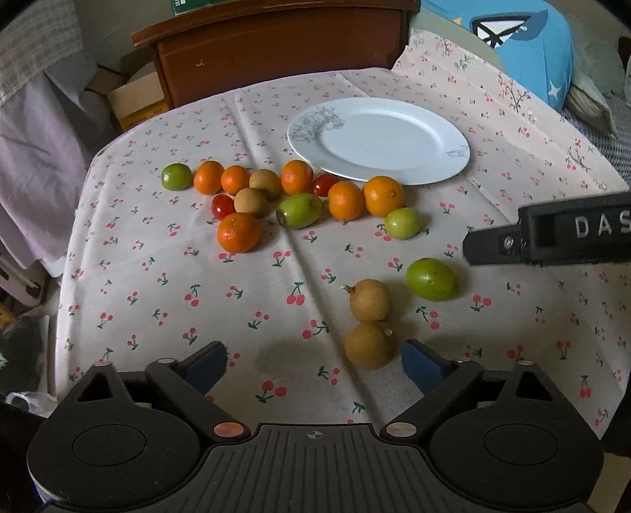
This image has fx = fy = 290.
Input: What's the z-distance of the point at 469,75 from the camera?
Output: Roughly 32.8 cm.
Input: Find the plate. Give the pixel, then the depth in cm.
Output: 453,136, 28.8 cm
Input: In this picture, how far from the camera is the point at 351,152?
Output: Roughly 28.2 cm.
